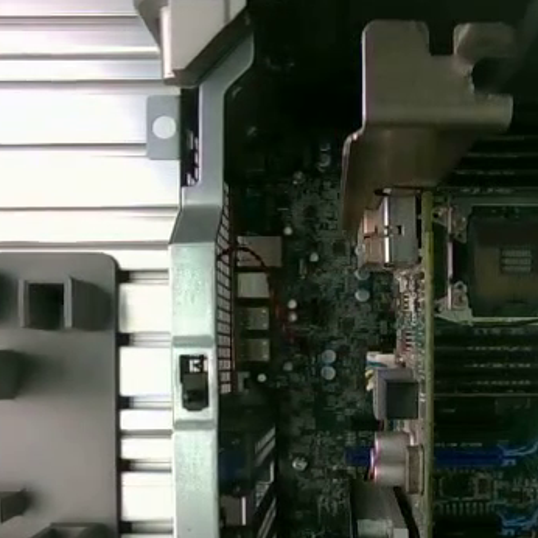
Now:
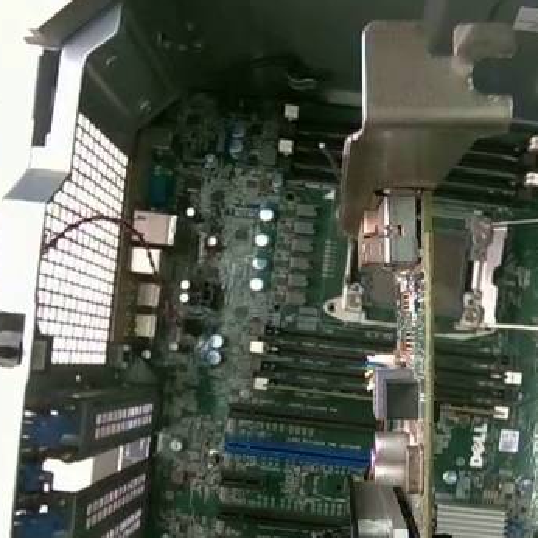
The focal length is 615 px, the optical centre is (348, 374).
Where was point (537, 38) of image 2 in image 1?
out of view
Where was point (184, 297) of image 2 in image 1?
[292, 317]
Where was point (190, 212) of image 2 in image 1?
[287, 231]
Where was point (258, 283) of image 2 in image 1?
[364, 294]
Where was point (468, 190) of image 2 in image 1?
out of view
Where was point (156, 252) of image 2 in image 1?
[265, 275]
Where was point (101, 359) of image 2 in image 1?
[229, 388]
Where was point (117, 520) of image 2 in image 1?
out of view
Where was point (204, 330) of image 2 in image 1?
[313, 347]
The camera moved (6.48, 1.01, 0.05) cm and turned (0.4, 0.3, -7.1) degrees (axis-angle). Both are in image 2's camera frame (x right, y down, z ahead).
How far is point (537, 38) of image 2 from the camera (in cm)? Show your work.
In image 1: out of view, so can't triangulate
Depth ≈ 27.1 cm
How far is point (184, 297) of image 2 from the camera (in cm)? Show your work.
In image 1: (292, 317)
Lens distortion: small
Without the rotation = (292, 317) rotated by (-0.4, -0.3, 7.1) degrees = (296, 315)
Disparity in x = 296 - 184 = 112 px
Pixels from centre = 296 - 348 = -52 px
Depth = (focal length · move right - pixels from centre · move ahead) / disparity = (615 · 6.48 - (-52) · 0.05) / 112 = (3985.2 - (-2.6)) / 112 = 3987.8 / 112 = 35.6 cm
